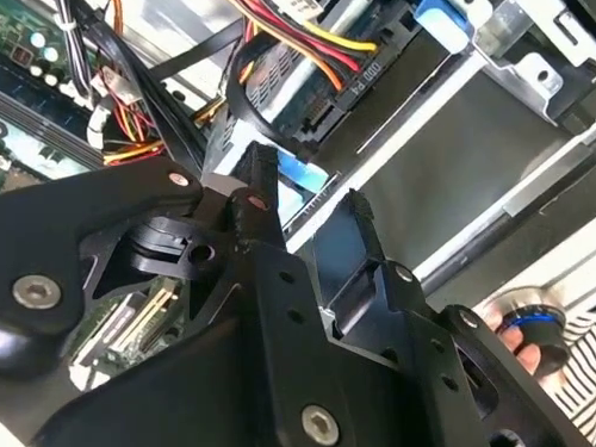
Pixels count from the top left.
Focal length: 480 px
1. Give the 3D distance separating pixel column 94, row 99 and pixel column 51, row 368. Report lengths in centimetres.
20.4 centimetres
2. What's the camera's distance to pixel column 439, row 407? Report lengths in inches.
3.0 inches
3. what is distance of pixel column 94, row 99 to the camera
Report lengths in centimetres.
23.6 centimetres
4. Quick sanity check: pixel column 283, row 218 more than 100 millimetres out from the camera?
yes
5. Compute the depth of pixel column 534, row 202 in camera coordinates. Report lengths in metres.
0.162 metres
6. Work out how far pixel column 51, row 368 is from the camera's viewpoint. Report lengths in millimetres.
65 millimetres
